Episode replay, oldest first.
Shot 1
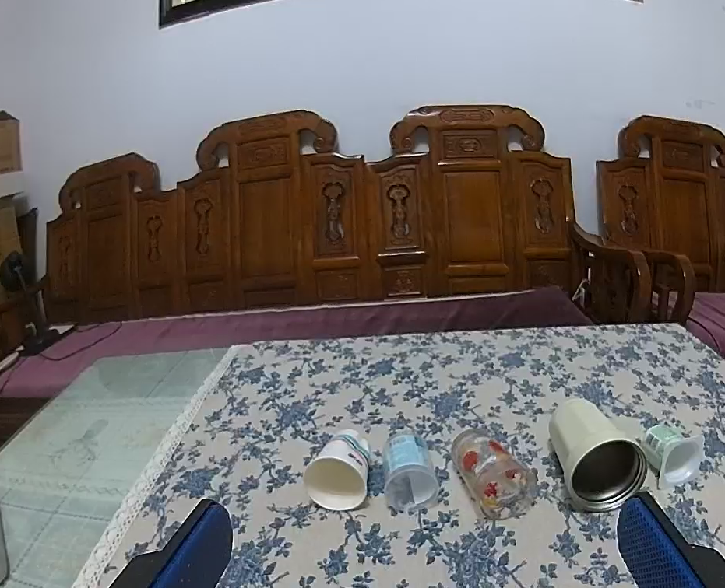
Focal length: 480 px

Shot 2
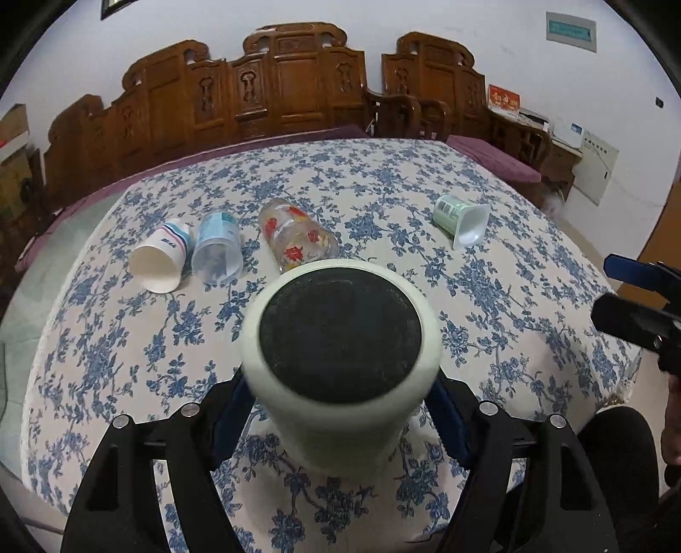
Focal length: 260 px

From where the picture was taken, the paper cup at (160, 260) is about 0.24 metres away.
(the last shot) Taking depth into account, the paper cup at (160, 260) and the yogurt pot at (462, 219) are 0.37 metres apart.
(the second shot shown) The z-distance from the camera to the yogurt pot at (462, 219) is 0.30 metres.
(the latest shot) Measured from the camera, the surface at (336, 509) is 0.13 metres away.
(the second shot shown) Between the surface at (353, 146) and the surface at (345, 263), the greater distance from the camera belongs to the surface at (353, 146).
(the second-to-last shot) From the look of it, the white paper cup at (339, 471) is 0.48 metres from the camera.
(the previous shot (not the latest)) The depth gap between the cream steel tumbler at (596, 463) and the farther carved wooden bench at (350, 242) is 1.18 metres.
